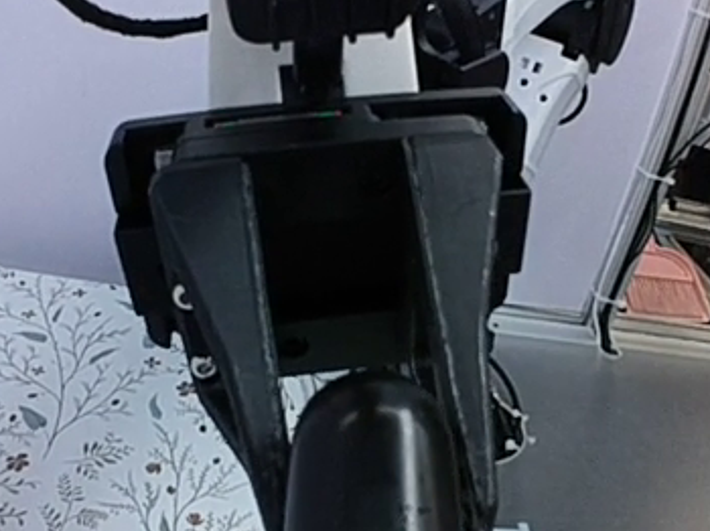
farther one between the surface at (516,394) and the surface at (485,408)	the surface at (516,394)
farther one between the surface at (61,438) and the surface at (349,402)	the surface at (61,438)
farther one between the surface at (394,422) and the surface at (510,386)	the surface at (510,386)
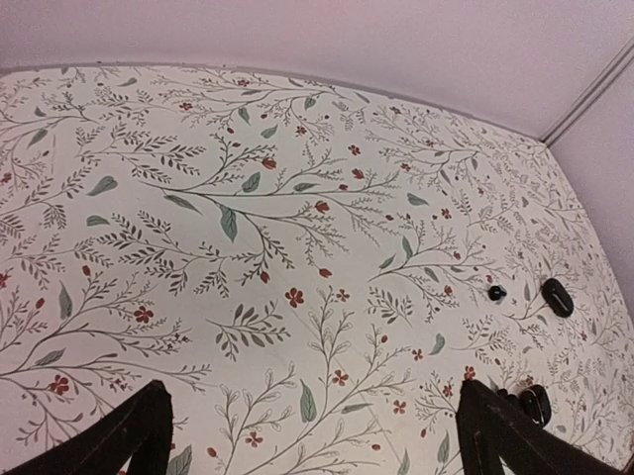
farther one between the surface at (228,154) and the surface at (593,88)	the surface at (593,88)
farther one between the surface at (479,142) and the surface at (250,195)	the surface at (479,142)
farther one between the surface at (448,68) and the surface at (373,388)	the surface at (448,68)
